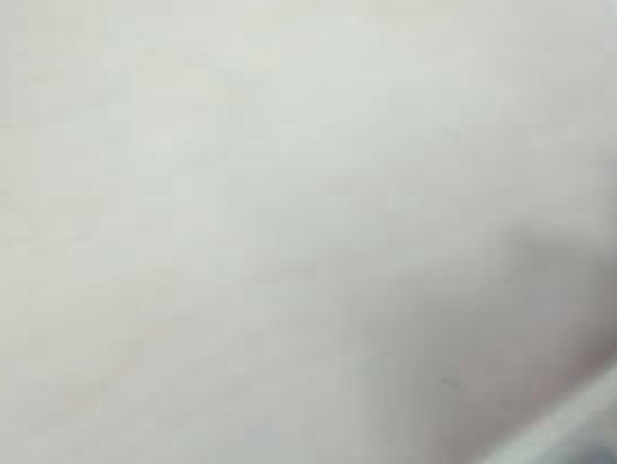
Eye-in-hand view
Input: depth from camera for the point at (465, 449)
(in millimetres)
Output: I'd say 259 millimeters.
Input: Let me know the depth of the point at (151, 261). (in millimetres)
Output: 274 millimeters or so.
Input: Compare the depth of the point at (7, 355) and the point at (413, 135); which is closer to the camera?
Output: Should be the point at (7, 355).
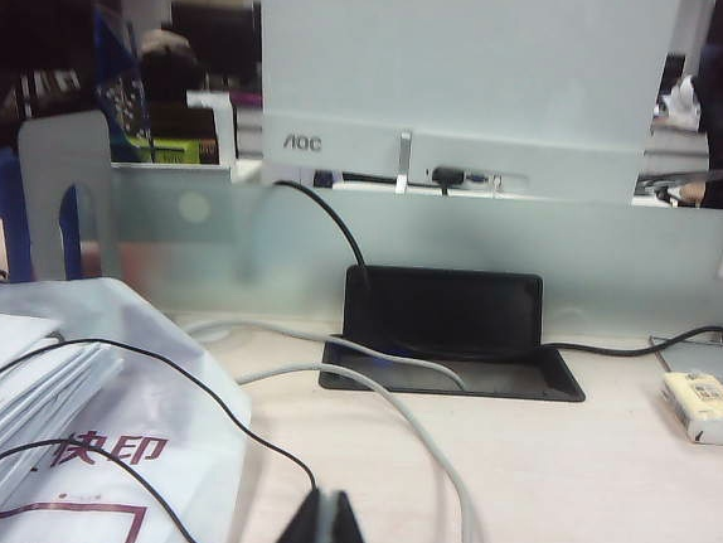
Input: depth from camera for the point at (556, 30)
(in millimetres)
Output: I'd say 707 millimeters.
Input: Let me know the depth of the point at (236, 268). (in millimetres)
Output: 679 millimeters or so.
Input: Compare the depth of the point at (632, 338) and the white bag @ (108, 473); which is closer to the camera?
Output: Should be the white bag @ (108, 473).
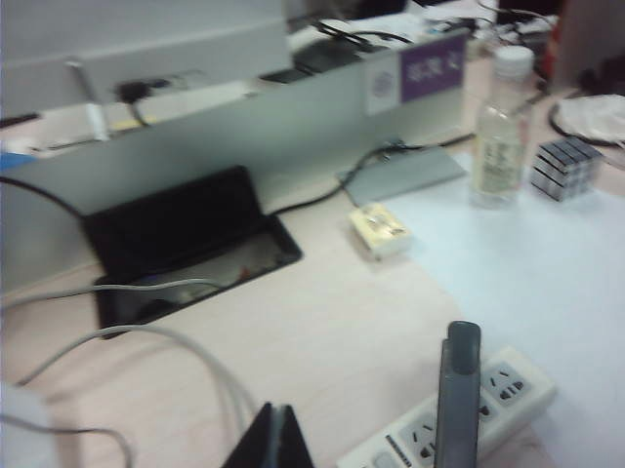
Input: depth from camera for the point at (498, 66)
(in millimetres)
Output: I'd say 503 millimeters.
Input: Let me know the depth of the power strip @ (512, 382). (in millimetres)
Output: 387 millimeters or so.
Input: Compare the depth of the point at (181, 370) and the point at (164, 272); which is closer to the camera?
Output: Should be the point at (181, 370).
